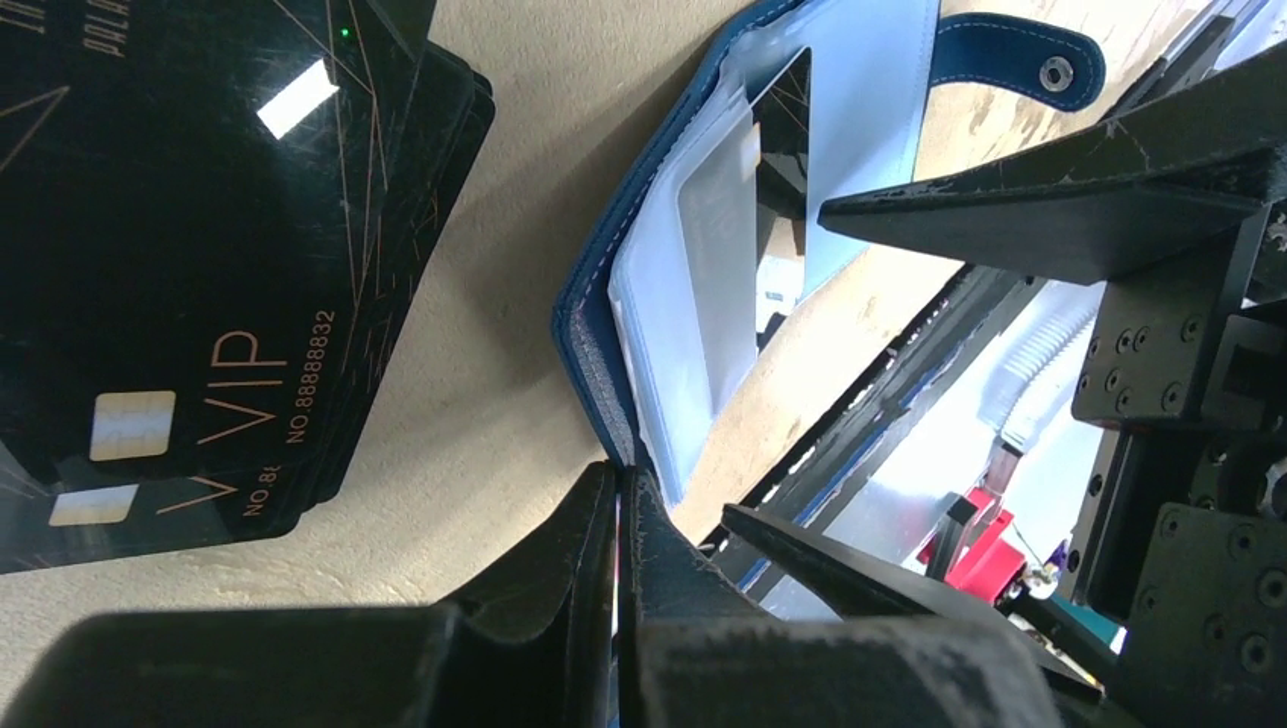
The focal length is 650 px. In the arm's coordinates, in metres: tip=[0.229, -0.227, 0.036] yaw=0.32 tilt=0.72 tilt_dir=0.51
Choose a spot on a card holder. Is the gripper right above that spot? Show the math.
Card holder: pixel (891, 52)
Spot straight below the gripper: (543, 405)
Gap right in the image ≈ 0.106 m
Gap up in the image ≈ 0.069 m
Image right, in the arm's axes = (cos(yaw), sin(yaw)) = (cos(0.32), sin(0.32)) = (0.949, 0.315)
Image up, in the arm's axes = (-sin(yaw), cos(yaw)) = (-0.315, 0.949)
Move = gap right · image right + gap up · image up = 0.106 · (0.949, 0.315) + 0.069 · (-0.315, 0.949) = (0.079, 0.099) m
Target = tip + move = (0.229, -0.227) + (0.079, 0.099) = (0.308, -0.128) m
Distance to move = √(0.079² + 0.099²) = 0.127 m
Lined up (within 0.02 m)? 0.127 ≥ 0.02, so no
